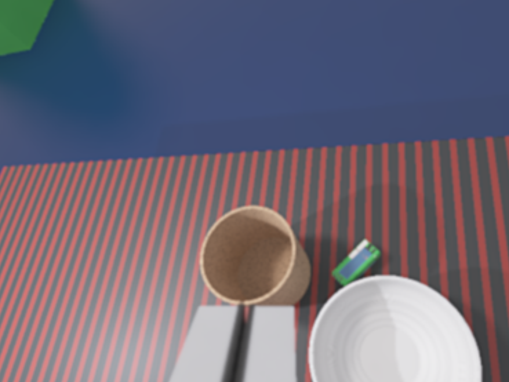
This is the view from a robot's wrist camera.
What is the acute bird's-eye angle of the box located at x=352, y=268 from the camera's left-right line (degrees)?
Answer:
40
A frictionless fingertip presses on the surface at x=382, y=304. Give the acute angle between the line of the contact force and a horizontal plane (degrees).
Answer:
50
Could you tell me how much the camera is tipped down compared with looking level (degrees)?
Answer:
57
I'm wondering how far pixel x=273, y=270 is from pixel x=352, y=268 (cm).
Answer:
9.3
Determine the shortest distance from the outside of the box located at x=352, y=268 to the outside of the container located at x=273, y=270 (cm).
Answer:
2.6
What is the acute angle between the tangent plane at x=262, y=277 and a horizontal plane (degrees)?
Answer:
0
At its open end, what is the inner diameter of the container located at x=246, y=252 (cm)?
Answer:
9.3
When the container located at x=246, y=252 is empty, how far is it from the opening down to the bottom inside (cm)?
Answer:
8.3
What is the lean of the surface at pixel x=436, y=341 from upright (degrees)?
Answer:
53
